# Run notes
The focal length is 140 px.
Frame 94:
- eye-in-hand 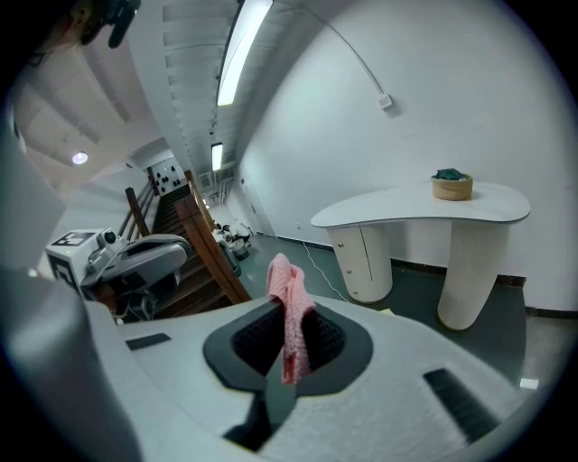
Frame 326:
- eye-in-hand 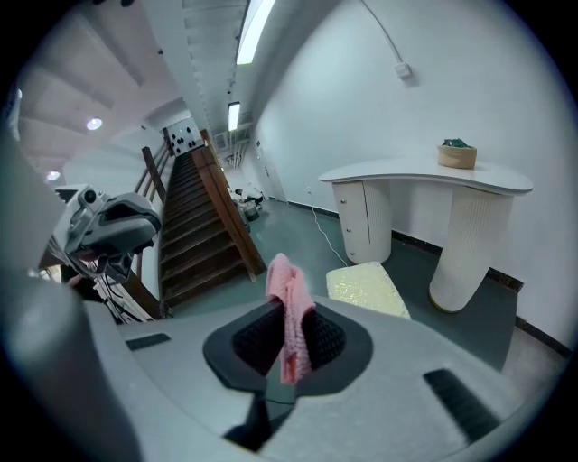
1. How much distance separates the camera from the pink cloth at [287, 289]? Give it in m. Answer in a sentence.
The pink cloth at [287, 289] sits 0.10 meters from the camera.
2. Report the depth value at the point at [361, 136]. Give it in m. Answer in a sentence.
Looking through the camera, the point at [361, 136] is about 1.02 meters away.
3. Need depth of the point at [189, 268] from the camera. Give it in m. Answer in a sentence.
Relative to the camera, the point at [189, 268] sits at a depth of 1.44 meters.
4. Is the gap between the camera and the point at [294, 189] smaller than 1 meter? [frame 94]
nope
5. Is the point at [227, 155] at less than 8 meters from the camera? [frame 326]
yep
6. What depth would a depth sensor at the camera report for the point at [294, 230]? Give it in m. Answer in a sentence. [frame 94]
The distance between the lens and the point at [294, 230] is 2.54 meters.
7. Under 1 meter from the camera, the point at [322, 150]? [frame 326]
nope
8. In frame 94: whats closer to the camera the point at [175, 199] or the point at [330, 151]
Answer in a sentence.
Measured from the camera, the closer of the point at [175, 199] and the point at [330, 151] is the point at [330, 151].
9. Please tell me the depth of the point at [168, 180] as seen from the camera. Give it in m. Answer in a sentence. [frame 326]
By my estimate, the point at [168, 180] is 2.71 meters from the camera.
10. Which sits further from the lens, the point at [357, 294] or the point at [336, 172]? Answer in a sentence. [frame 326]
Of the two, the point at [336, 172] and the point at [357, 294], the farther is the point at [336, 172].
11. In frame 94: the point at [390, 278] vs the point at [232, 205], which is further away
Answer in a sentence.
Comparing how far the point at [390, 278] and the point at [232, 205] are from the camera, the farther is the point at [232, 205].
